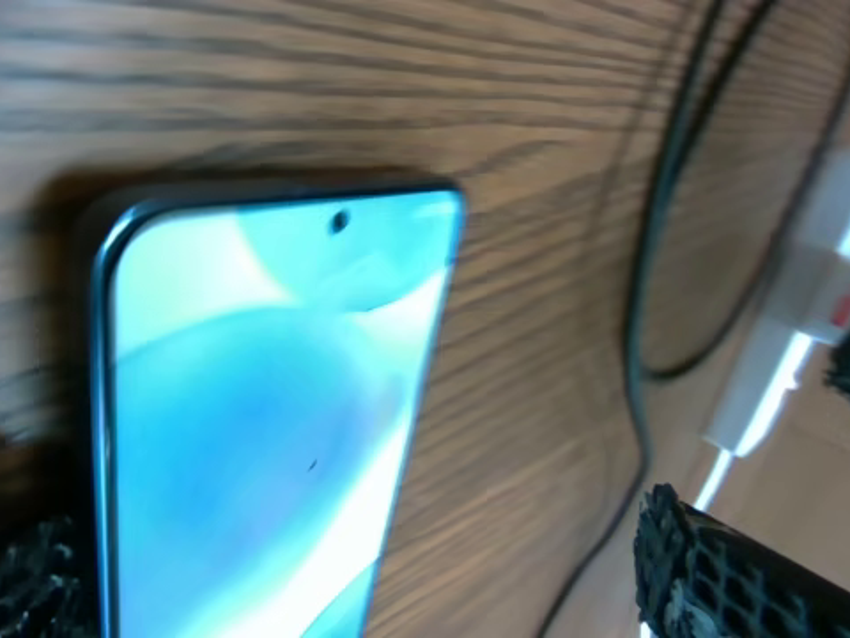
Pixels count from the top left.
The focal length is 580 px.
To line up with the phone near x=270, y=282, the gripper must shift left.
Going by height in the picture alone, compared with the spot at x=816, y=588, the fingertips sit higher.
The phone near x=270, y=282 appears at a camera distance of 85 millimeters.
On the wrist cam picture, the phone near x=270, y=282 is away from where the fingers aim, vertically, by 40 millimeters up.
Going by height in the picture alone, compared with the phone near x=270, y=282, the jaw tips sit lower.
